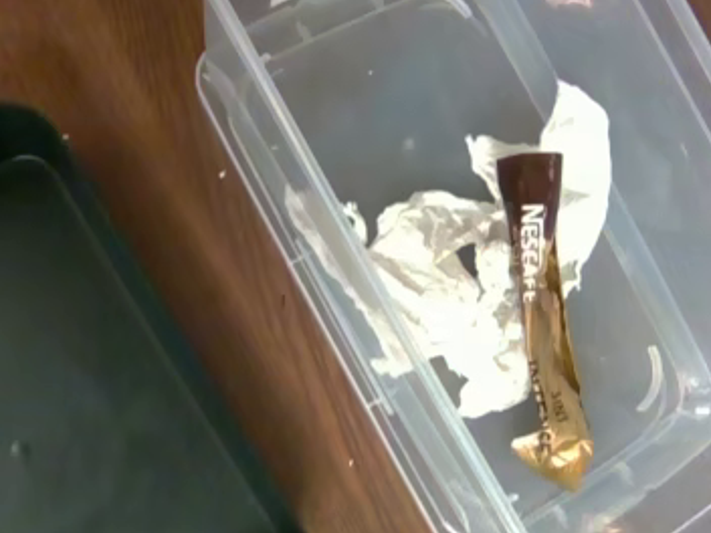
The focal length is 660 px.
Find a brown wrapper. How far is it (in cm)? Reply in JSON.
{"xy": [556, 449], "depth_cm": 34.1}
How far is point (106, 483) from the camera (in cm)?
32.1
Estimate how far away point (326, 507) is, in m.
0.343
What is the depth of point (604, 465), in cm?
37.0
